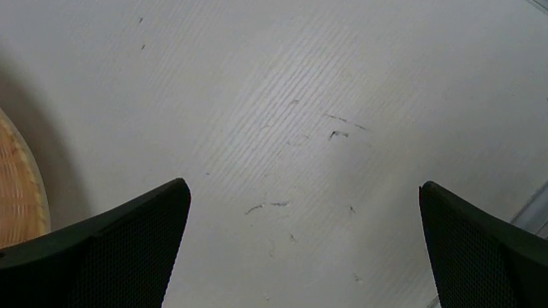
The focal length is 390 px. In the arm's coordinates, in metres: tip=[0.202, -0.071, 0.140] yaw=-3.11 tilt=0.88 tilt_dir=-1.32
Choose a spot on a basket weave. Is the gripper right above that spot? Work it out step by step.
Basket weave: pixel (23, 198)
Where the gripper would land: (358, 162)
Gap right in the image: about -0.274 m
Gap up in the image: about -0.036 m
Image right, in the arm's axes = (cos(yaw), sin(yaw)) = (cos(-3.11), sin(-3.11)) = (-1.000, -0.032)
Image up, in the arm's axes = (-sin(yaw), cos(yaw)) = (0.032, -1.000)
Move = gap right * image right + gap up * image up = -0.274 * (-1.000, -0.032) + (-0.036) * (0.032, -1.000) = (0.273, 0.045) m
New position = tip + move = (0.202, -0.071) + (0.273, 0.045) = (0.475, -0.026) m
Length of the move = sqrt(0.273^2 + 0.045^2) = 0.277 m
Lined up (within 0.02 m)? 0.277 >= 0.02, so no
